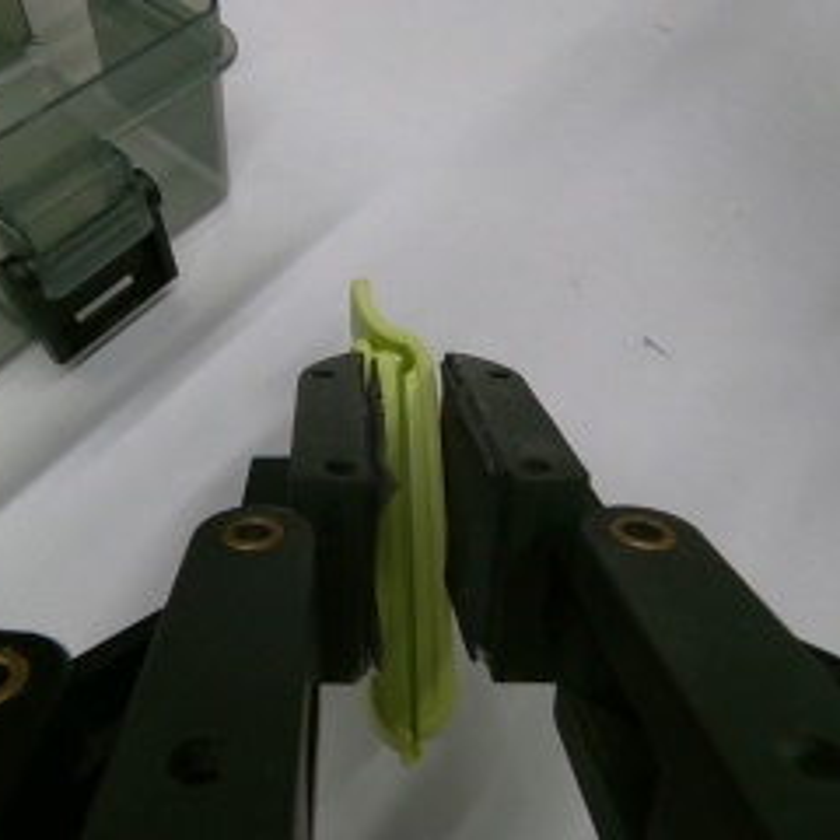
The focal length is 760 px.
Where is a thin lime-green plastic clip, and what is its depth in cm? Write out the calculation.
Position in the image: (404, 526)
Endpoints: (394, 328), (418, 758)
Size in the image = √((418 - 394)² + (758 - 328)²) = 431 px
Actual size ≈ 5.4 cm
Depth = focal length · actual size / size in the image = 760 · 5.4 / 431 = 9.5 cm
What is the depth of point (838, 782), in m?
0.045
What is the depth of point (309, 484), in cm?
7.6
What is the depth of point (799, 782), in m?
0.045
